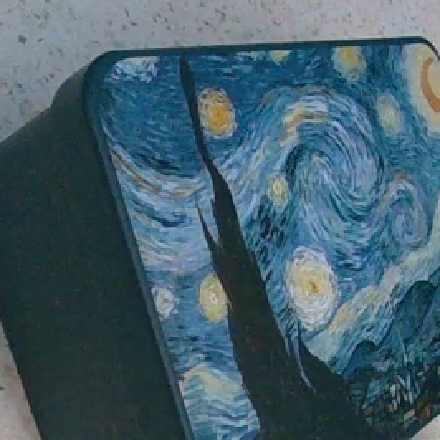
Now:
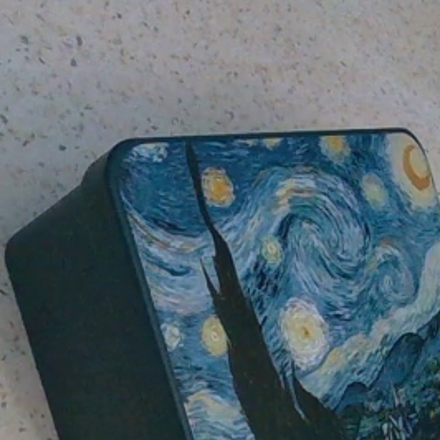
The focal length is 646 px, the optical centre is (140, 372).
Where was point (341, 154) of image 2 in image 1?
[356, 70]
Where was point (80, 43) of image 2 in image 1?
out of view
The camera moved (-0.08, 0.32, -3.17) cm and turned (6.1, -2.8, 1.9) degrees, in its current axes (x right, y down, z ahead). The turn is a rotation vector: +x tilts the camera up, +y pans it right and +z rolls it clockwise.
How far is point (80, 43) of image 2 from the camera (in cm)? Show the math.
In image 1: out of view, so can't triangulate
Depth ≈ 27.2 cm
